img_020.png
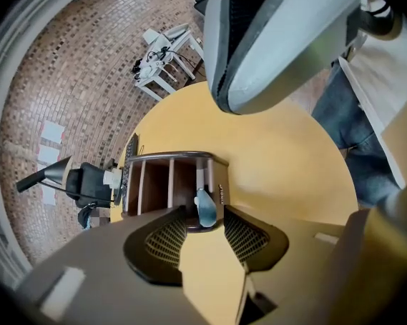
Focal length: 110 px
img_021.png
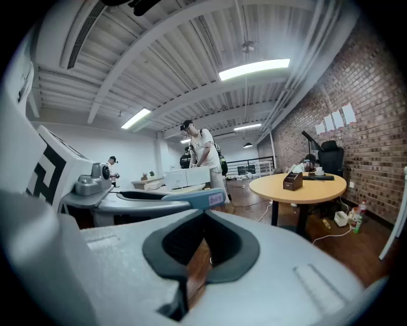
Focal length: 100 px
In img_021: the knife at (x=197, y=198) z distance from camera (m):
0.13
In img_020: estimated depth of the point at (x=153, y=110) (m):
0.46
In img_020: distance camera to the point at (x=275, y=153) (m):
0.16
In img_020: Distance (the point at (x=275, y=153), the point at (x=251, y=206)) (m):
0.09
